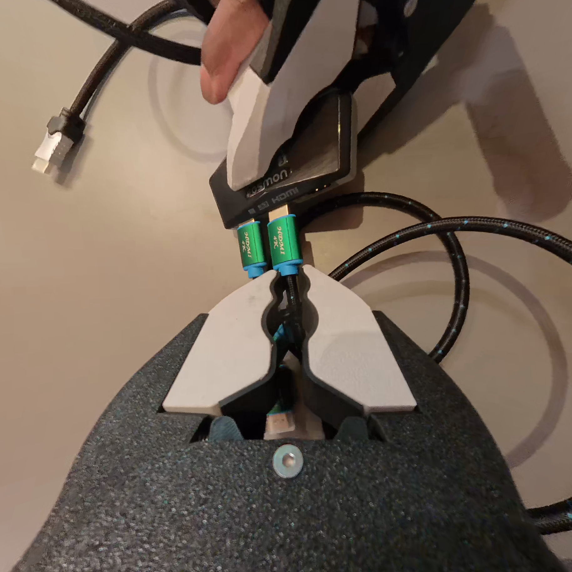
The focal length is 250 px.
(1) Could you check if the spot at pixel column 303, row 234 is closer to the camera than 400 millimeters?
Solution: yes
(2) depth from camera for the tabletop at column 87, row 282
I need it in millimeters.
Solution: 206 millimeters
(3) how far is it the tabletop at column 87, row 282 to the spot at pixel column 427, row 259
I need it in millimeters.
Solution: 251 millimeters
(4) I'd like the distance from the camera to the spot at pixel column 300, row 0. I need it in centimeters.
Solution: 8 centimeters
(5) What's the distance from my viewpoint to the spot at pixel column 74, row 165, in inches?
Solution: 9 inches
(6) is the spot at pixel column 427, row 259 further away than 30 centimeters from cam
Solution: no
